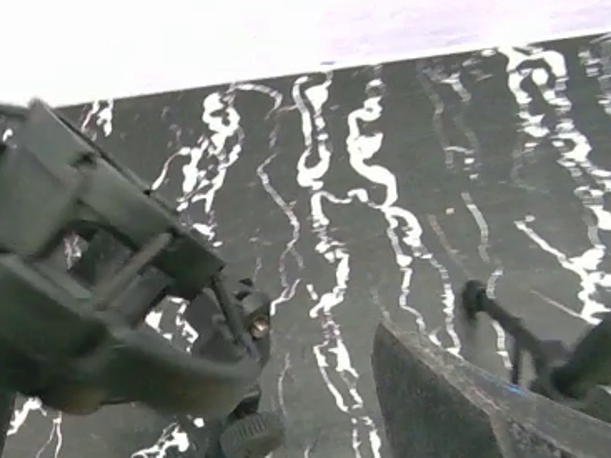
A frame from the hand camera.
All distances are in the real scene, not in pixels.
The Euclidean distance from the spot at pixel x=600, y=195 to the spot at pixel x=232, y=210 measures 24.5 cm.
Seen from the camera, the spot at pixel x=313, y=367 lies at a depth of 40.3 cm.
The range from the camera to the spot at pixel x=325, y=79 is 52.7 cm.
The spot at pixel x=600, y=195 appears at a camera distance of 46.5 cm.
